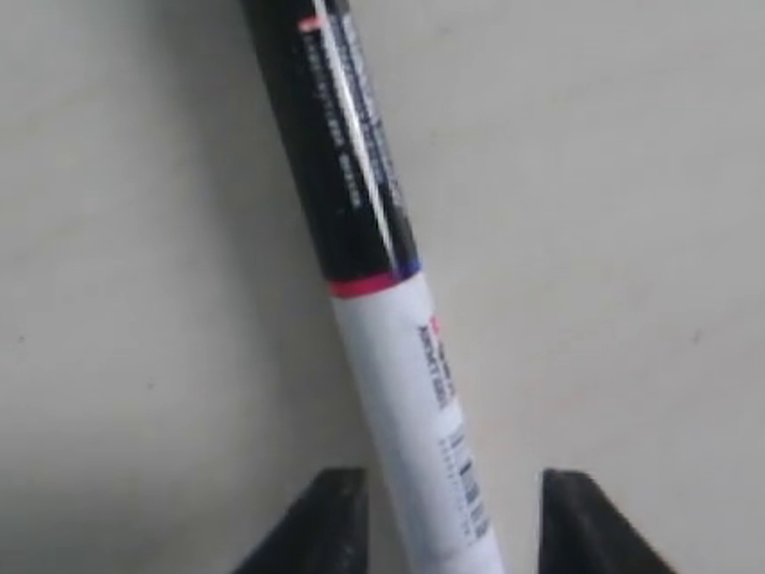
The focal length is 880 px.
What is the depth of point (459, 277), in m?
0.139
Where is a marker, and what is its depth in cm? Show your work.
Position in the image: (368, 234)
Edge pixels: (332, 296), (421, 269)
Size in pixels = sqrt((421 - 332)^2 + (296 - 269)^2) = 93 px
Physical size ≈ 1.3 cm
Distance from the camera = focal length * physical size / size in pixels = 880 * 1.3 / 93 = 12.3 cm
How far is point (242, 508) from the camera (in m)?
0.147
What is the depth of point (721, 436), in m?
0.150
